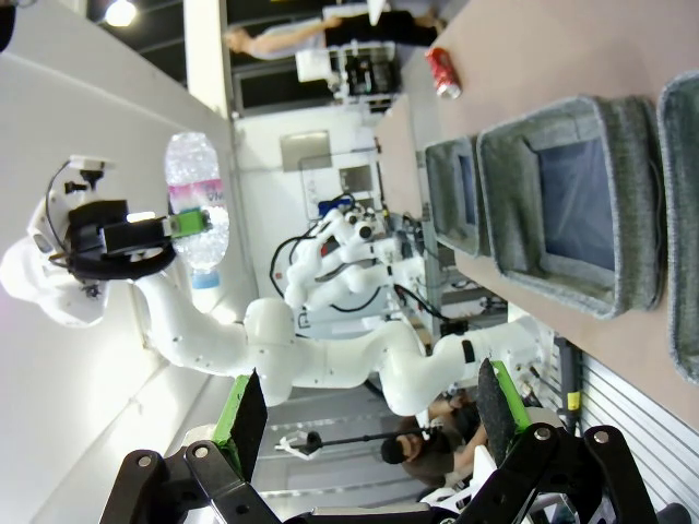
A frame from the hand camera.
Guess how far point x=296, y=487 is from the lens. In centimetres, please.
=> 343.5 cm.
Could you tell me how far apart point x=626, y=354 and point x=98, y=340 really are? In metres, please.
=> 2.575 m.
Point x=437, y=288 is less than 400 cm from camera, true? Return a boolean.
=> True
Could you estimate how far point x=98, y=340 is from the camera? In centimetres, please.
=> 213.1 cm.
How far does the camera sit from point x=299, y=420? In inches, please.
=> 170.0 in.
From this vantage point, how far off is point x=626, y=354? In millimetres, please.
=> 392 mm.
